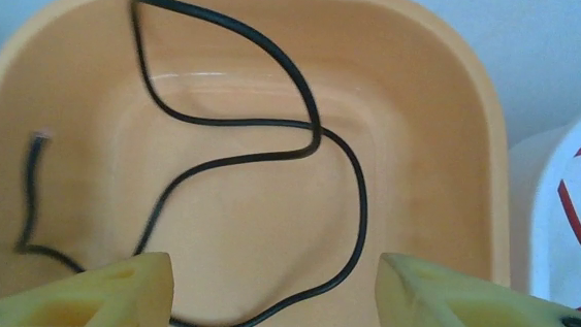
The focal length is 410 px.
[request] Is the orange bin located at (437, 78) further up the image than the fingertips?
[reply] Yes.
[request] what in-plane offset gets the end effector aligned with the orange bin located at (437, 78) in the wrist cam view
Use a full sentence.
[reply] The gripper is lined up with the orange bin located at (437, 78) once it moves 0.053 m right and 0.028 m up.
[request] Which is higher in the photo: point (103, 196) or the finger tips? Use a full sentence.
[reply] In the photo, point (103, 196) appears higher than the finger tips.
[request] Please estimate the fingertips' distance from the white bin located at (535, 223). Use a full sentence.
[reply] Measured at the fingertips, my distance to the white bin located at (535, 223) is 0.078 m.
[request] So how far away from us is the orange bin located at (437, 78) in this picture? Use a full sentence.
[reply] Along the camera's viewing axis, the orange bin located at (437, 78) is 0.132 m out.
